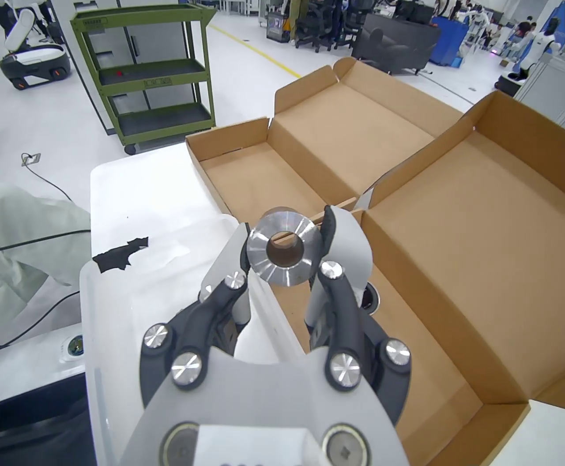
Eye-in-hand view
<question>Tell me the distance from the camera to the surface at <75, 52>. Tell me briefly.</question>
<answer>About 104.3 centimetres from the camera.</answer>
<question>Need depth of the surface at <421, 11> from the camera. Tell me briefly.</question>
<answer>200.7 centimetres from the camera.</answer>
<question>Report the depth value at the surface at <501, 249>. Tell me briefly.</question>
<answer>Looks like 23.6 centimetres.</answer>
